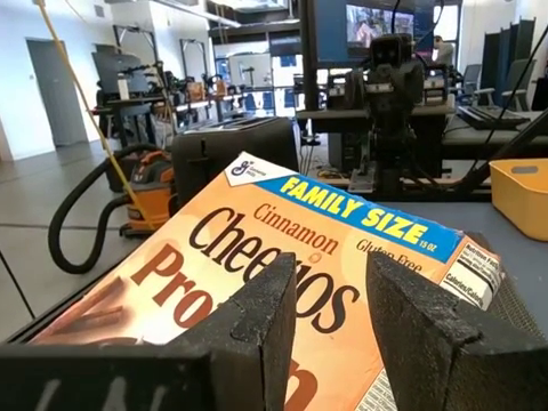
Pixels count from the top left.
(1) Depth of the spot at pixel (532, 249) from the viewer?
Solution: 18.8 inches
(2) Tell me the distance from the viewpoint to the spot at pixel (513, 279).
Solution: 16.2 inches
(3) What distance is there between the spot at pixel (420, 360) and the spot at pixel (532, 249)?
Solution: 20.7 inches
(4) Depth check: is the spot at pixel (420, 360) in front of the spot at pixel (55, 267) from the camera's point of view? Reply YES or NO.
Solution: YES
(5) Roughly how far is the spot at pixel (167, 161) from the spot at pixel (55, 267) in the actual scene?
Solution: 39.8 inches
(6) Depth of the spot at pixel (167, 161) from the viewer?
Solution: 110.6 inches
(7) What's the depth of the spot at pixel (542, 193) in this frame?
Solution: 18.5 inches
